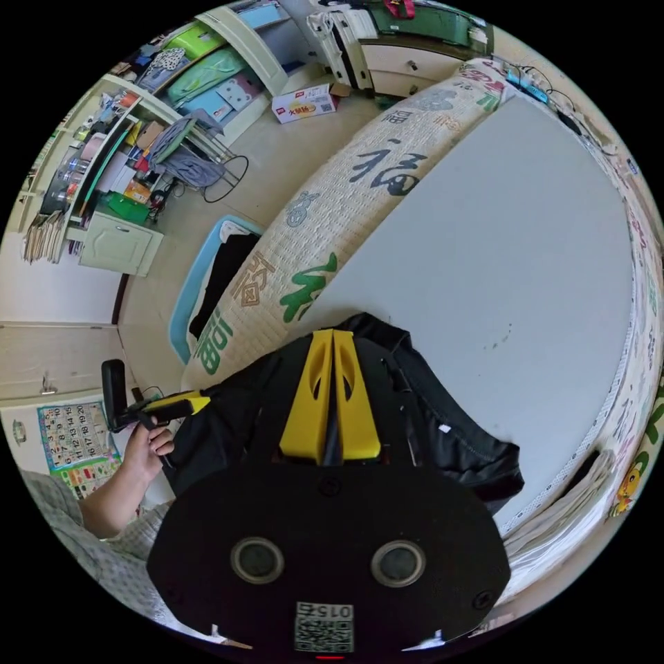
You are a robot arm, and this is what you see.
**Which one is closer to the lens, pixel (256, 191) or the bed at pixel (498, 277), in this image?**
The bed at pixel (498, 277).

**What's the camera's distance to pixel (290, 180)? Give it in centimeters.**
About 73.8 cm.

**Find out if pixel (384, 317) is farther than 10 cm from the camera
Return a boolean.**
True

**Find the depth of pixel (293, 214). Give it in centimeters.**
About 22.8 cm.

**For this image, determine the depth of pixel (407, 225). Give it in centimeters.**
About 17.5 cm.

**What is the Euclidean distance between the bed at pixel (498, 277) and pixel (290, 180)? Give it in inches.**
About 38.7 in.

